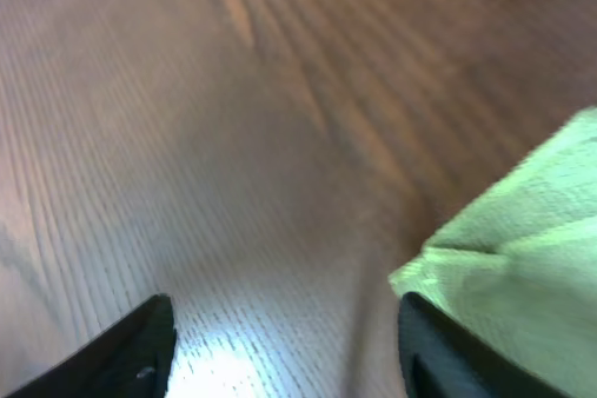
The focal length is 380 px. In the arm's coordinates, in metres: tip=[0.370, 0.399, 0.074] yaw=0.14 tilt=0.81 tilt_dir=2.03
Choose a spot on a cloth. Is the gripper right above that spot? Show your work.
Cloth: at (538, 267)
Spot straight below the gripper: (337, 320)
Offset right in the image ≈ 0.070 m
Offset up in the image ≈ 0.016 m
Image right, in the arm's axes = (cos(yaw), sin(yaw)) = (cos(0.14), sin(0.14)) = (0.990, 0.140)
Image up, in the arm's axes = (-sin(yaw), cos(yaw)) = (-0.140, 0.990)
Move = offset right · image right + offset up · image up = 0.070 · (0.990, 0.140) + 0.016 · (-0.140, 0.990) = (0.067, 0.026) m
Target = tip + move = (0.370, 0.399) + (0.067, 0.026) = (0.437, 0.425) m
Distance to move = √(0.067² + 0.026²) = 0.072 m
Lined up (within 0.02 m)? 0.072 ≥ 0.02, so no
